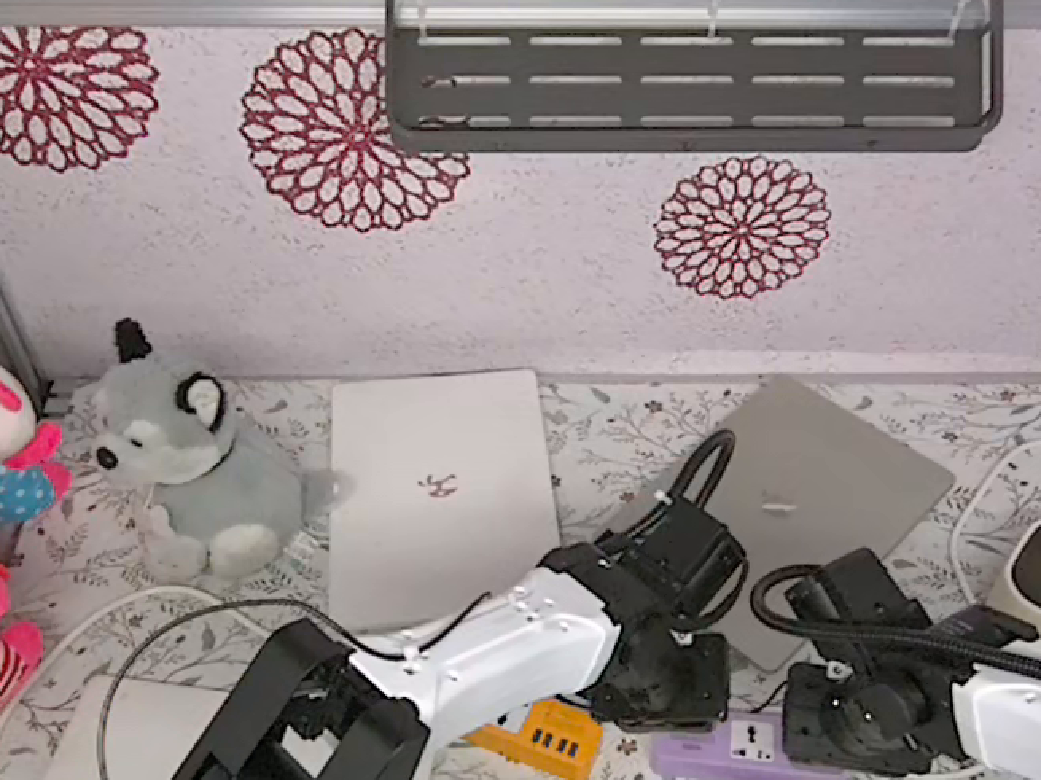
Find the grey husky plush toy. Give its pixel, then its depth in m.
(228, 500), 1.012 m
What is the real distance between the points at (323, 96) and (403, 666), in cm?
63.3
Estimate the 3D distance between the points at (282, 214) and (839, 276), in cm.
55.1
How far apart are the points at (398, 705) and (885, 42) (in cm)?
73.9
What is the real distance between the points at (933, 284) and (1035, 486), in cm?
22.6
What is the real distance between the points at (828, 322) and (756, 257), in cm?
11.6
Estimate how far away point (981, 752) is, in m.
0.628
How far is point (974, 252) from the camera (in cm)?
116.9
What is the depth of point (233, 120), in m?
1.046
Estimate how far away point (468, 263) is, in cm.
116.8
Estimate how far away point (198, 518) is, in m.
1.002
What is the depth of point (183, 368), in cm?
94.3
